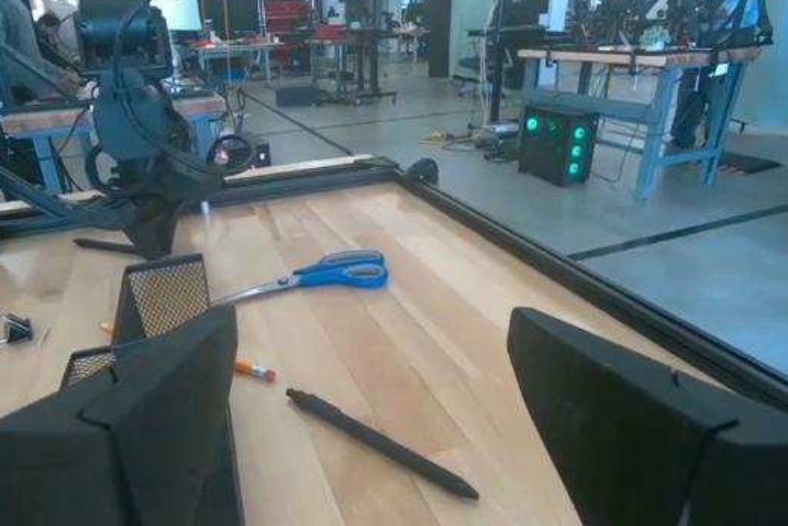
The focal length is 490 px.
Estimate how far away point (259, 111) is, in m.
4.244
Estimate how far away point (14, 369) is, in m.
0.408
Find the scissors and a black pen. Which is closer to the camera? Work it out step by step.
Scissors: pixel (352, 269), depth: about 52.0 cm
Black pen: pixel (308, 402), depth: about 34.9 cm
Depths: 34.9 < 52.0
Closer to the camera: black pen
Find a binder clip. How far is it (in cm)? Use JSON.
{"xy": [18, 329], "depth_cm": 44.8}
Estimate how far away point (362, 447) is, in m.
0.317
